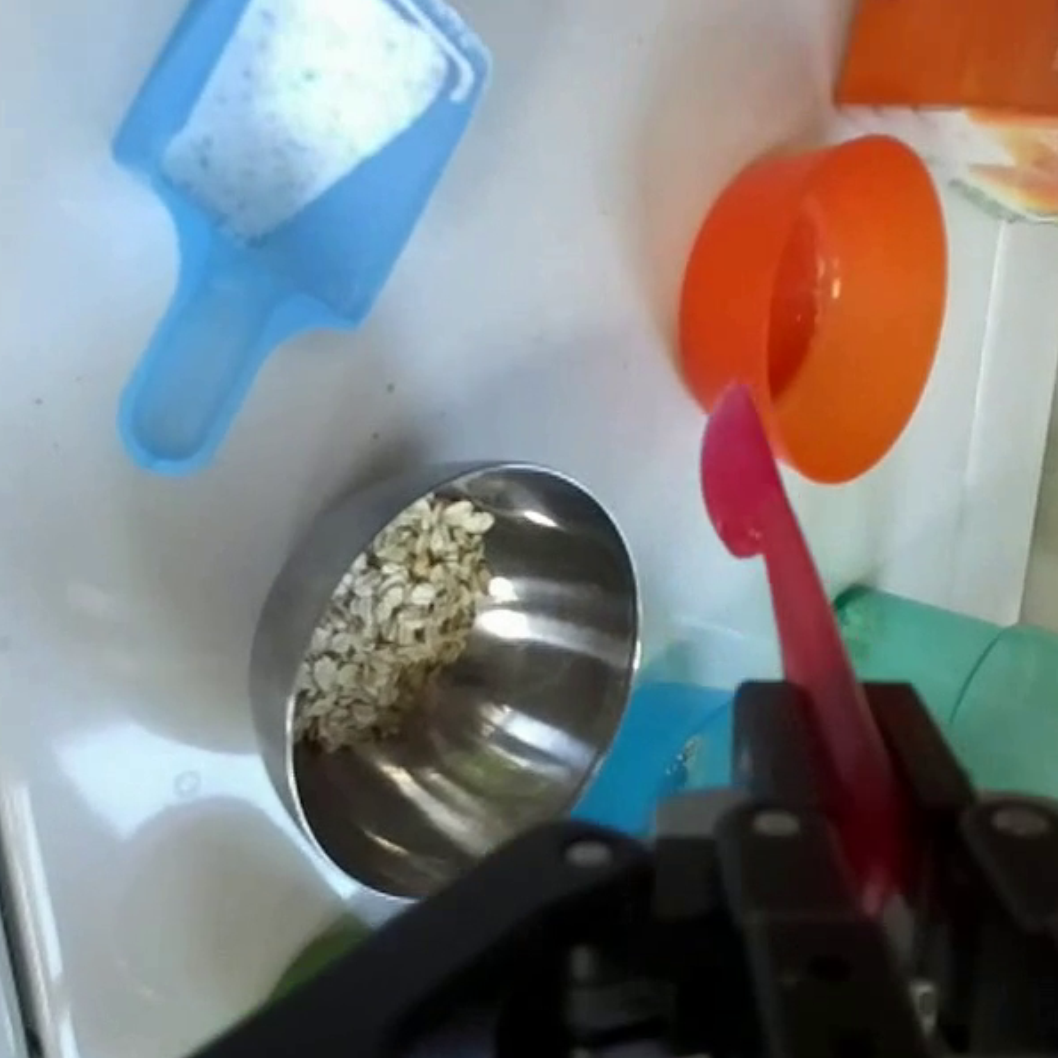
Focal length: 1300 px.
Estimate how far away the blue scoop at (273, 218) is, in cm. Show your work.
Real size ≈ 6.7 cm
Endpoints: (116, 139), (387, 276)
Apparent size = √((387 - 116)² + (276 - 139)²) = 304 px
Distance = focal length · real size / apparent size = 1300 · 6.7 / 304 = 28.7 cm
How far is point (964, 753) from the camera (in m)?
0.54
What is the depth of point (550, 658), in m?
0.40
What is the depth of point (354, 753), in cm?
38.6
